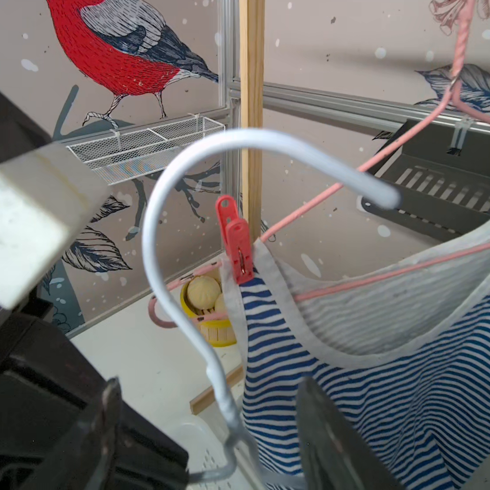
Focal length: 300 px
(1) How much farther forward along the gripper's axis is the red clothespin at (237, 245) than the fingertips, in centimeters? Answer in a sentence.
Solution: Projected onto the approach axis, the distance from the fingertips to the red clothespin at (237, 245) comes to 8.4 centimeters.
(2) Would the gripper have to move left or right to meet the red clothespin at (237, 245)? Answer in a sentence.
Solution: The side of the gripper that the red clothespin at (237, 245) is on is the right.
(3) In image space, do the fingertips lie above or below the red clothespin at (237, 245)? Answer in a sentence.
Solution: In the camera image, the fingertips are below the red clothespin at (237, 245).
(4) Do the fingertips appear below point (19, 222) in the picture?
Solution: Yes.
